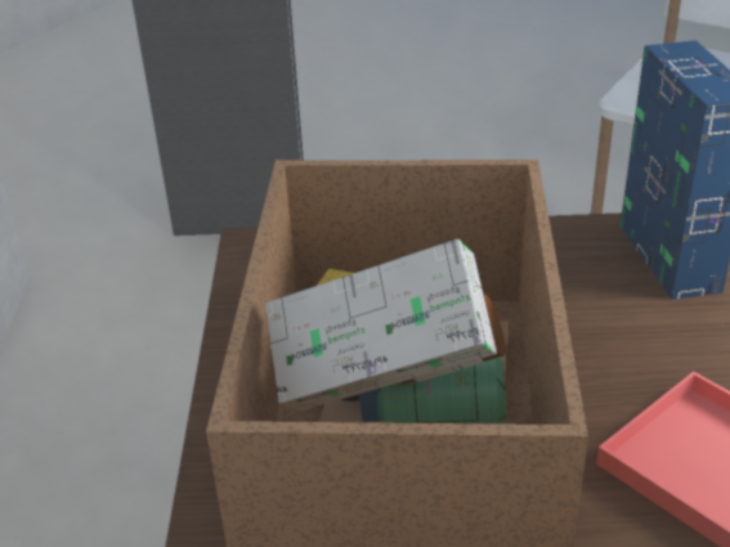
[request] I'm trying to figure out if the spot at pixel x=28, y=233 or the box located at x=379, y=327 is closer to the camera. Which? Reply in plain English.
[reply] The box located at x=379, y=327 sits closer.
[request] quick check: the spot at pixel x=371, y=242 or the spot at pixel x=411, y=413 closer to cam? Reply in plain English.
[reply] The spot at pixel x=411, y=413, I think.
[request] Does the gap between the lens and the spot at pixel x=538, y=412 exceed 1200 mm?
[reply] Nope.
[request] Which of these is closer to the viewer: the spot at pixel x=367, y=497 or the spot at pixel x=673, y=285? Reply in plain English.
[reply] It looks like the spot at pixel x=367, y=497 is nearer.
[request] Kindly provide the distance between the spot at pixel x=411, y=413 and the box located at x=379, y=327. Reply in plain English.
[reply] Estimated: 105 mm.
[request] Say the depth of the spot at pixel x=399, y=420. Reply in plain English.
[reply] The camera is 841 mm from the spot at pixel x=399, y=420.
